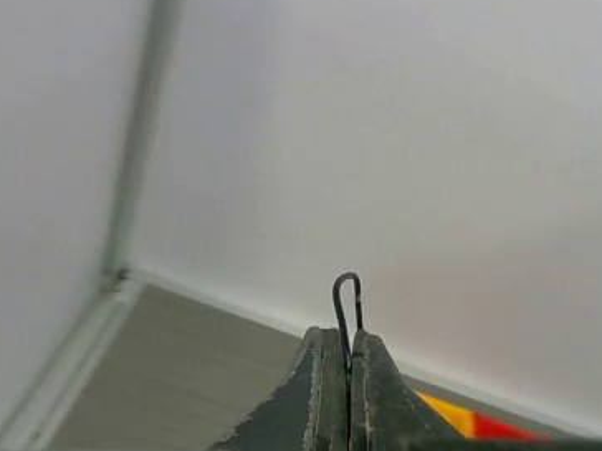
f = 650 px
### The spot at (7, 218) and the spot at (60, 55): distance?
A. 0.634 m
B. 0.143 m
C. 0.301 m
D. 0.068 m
B.

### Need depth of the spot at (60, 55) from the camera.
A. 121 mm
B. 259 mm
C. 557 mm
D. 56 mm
C.

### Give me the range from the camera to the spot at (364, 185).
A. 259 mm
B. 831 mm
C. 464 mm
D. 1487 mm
B.

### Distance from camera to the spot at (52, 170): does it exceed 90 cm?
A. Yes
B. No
B.

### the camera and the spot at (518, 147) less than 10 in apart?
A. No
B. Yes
A.

